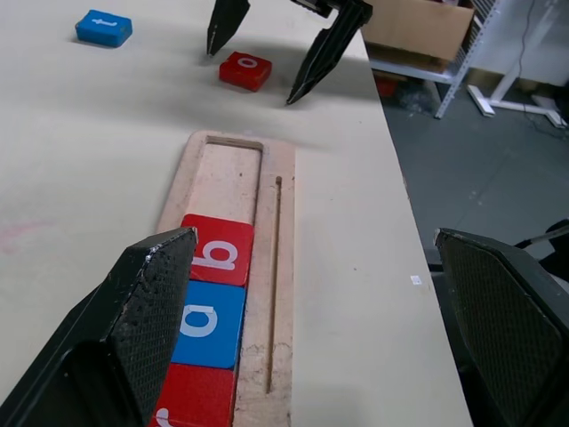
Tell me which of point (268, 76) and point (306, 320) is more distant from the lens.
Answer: point (268, 76)
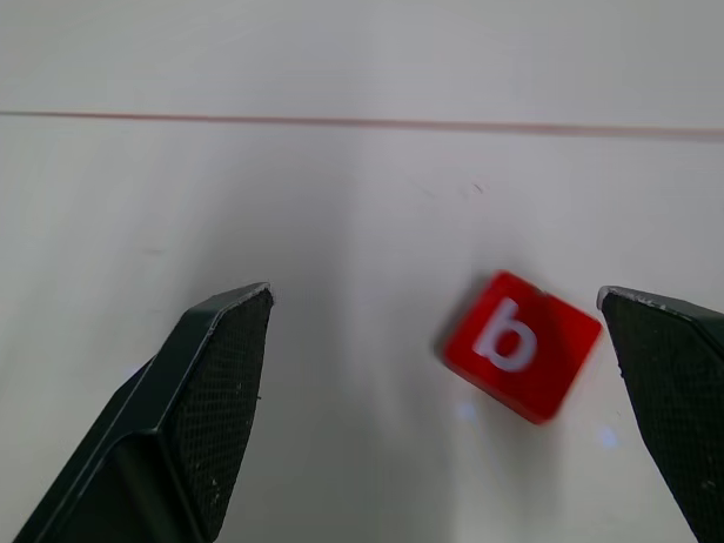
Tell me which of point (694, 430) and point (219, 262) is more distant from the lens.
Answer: point (219, 262)
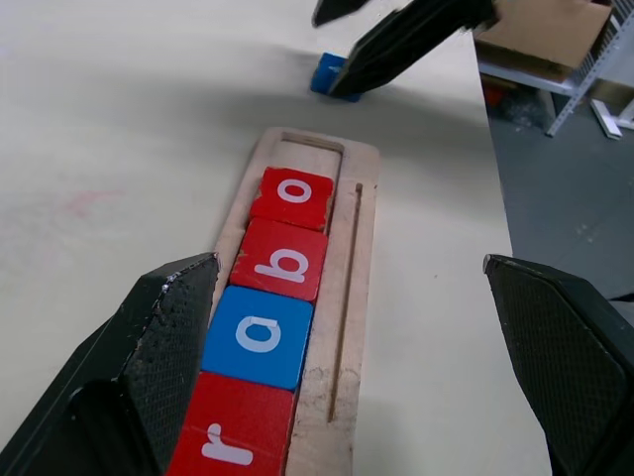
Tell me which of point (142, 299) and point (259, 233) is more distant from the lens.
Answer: point (259, 233)
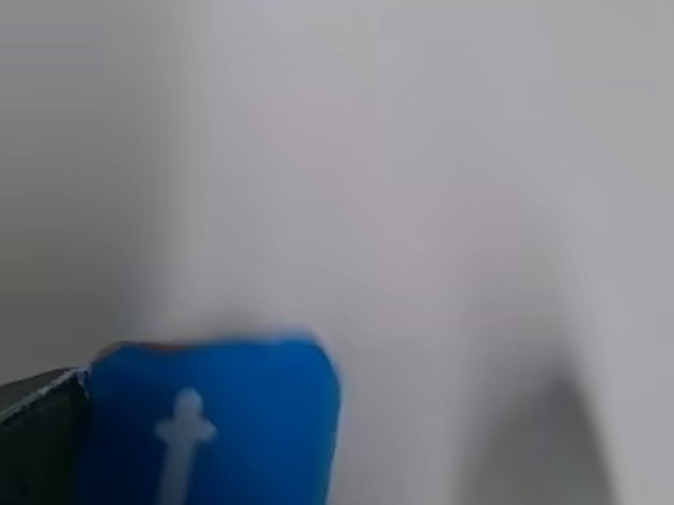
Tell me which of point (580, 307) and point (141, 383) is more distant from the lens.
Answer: point (580, 307)
